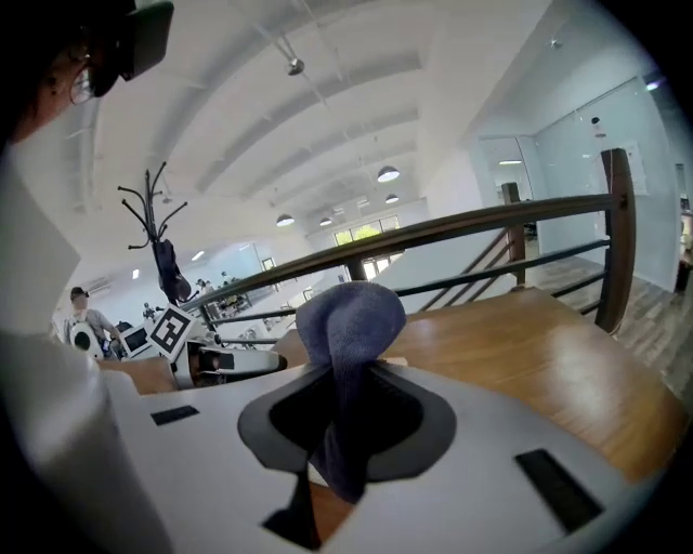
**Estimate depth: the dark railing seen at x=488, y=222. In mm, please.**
about 457 millimeters

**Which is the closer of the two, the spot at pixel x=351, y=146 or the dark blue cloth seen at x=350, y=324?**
the dark blue cloth seen at x=350, y=324

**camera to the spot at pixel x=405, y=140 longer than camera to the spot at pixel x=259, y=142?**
yes

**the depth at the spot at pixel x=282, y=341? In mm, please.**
about 627 millimeters

